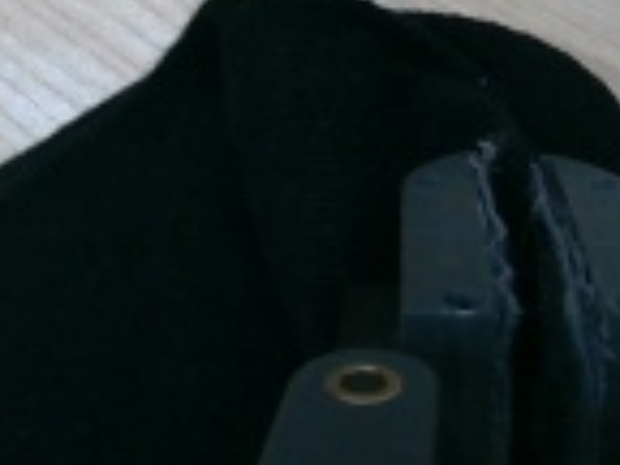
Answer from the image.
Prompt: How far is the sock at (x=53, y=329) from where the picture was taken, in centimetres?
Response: 10.2 cm

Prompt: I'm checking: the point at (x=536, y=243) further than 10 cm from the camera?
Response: No

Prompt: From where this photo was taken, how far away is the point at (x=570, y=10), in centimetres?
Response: 13.3 cm

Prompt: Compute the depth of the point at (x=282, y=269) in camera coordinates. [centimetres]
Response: 10.0 cm

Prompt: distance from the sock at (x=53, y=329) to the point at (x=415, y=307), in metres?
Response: 0.044 m

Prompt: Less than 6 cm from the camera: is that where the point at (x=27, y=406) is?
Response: No

